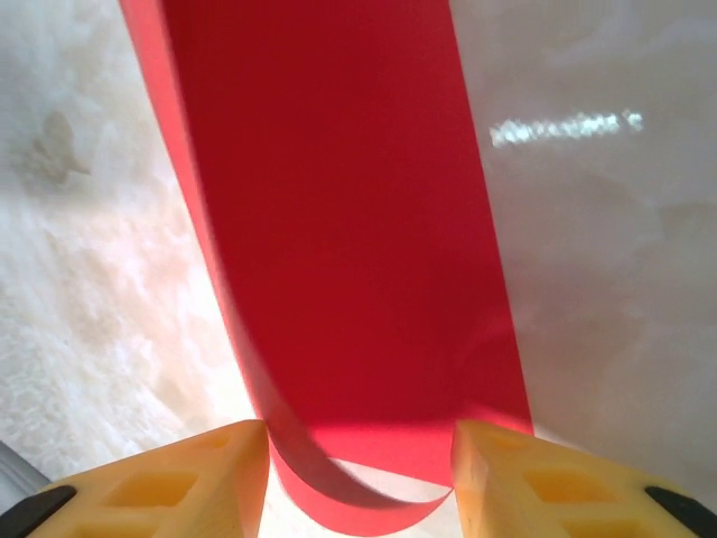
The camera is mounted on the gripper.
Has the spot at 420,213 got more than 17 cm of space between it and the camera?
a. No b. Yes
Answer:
a
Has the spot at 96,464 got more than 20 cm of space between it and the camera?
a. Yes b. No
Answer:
a
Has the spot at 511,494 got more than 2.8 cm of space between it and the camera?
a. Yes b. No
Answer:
a
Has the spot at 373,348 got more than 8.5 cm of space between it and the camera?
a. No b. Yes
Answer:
b
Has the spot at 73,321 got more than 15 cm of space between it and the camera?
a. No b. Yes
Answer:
b
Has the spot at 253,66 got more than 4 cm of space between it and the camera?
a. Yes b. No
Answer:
a
